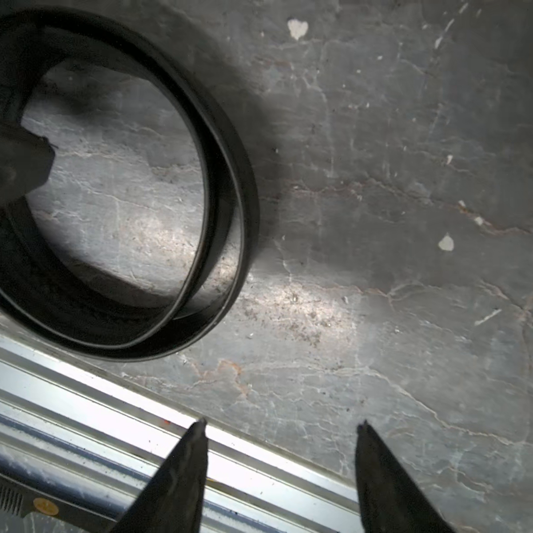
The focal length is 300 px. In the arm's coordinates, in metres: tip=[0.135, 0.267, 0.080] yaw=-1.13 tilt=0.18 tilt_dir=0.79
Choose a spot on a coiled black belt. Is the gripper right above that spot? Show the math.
Coiled black belt: at (0, 250)
Where the gripper would land: (298, 325)
Error right in the image ≈ -0.139 m
Error up in the image ≈ 0.042 m
Image right, in the arm's axes = (cos(yaw), sin(yaw)) = (cos(-1.13), sin(-1.13)) = (0.427, -0.904)
Image up, in the arm's axes = (-sin(yaw), cos(yaw)) = (0.904, 0.427)
Move = error right × image right + error up × image up = -0.139 × (0.427, -0.904) + 0.042 × (0.904, 0.427) = (-0.021, 0.144) m
Target = tip + move = (0.135, 0.267) + (-0.021, 0.144) = (0.114, 0.411) m
Distance to move = √((-0.021)² + 0.144²) = 0.146 m
Lined up (within 0.02 m)? 0.146 ≥ 0.02, so no
